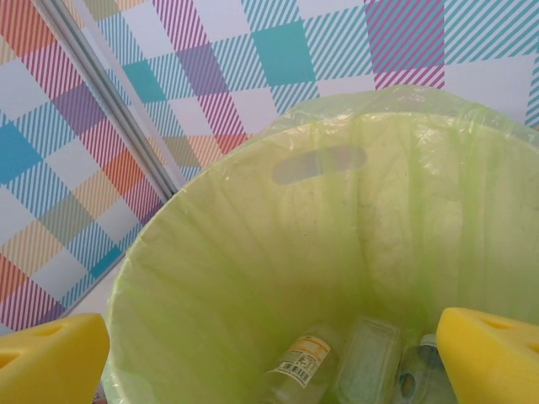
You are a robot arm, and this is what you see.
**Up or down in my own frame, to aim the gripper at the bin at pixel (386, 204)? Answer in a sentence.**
In the end effector's frame, pointing straight at the bin at pixel (386, 204) requires the gripper to move down.

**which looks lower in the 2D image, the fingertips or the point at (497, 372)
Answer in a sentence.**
In the 2D image, the point at (497, 372) appears lower than the fingertips.

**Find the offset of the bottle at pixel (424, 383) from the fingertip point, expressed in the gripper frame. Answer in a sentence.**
Measured from the fingertips in the gripper frame, the bottle at pixel (424, 383) lies 161 mm right, 244 mm down and 154 mm forward.

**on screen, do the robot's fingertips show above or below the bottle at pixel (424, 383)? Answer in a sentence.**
The robot's fingertips appear above the bottle at pixel (424, 383) in the shot.

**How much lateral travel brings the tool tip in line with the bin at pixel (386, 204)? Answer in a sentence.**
The side-to-side move that centers the gripper on the bin is 112 mm right.

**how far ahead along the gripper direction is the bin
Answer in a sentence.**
In the pointing direction, the distance still to close between the jaws and the bin is 215 mm.

